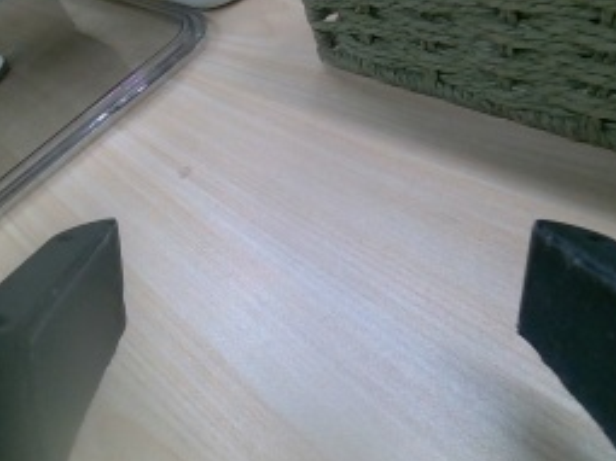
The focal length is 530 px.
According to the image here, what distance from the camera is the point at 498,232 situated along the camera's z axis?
15.4 centimetres

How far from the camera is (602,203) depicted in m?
0.150

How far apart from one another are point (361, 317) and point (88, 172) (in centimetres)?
15.1

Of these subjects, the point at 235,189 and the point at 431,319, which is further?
the point at 235,189

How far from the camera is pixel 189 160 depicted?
0.710ft

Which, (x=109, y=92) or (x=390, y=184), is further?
(x=109, y=92)

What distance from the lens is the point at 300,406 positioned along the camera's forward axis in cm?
14.0

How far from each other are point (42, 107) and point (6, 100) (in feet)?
0.134

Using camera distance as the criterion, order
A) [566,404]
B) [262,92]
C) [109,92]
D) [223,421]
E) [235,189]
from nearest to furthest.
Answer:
[566,404] → [223,421] → [235,189] → [262,92] → [109,92]

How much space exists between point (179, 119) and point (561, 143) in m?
0.156

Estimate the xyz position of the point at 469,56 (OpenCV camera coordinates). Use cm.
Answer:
(5.2, -5.6, 16.9)

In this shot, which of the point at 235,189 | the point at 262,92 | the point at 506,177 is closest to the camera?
the point at 506,177

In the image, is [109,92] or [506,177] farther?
[109,92]

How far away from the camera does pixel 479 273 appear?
0.486ft

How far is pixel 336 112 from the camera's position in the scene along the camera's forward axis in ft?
0.679

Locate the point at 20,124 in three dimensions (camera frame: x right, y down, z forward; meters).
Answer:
(-0.159, -0.059, 0.277)

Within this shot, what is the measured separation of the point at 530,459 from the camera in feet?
0.389

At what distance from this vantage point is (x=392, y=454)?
12.7cm

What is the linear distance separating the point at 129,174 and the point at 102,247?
0.474 feet

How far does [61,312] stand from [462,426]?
0.096m

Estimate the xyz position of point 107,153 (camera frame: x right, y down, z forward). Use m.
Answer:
(-0.094, -0.036, 0.238)

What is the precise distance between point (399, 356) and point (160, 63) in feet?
0.639

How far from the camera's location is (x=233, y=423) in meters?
0.142
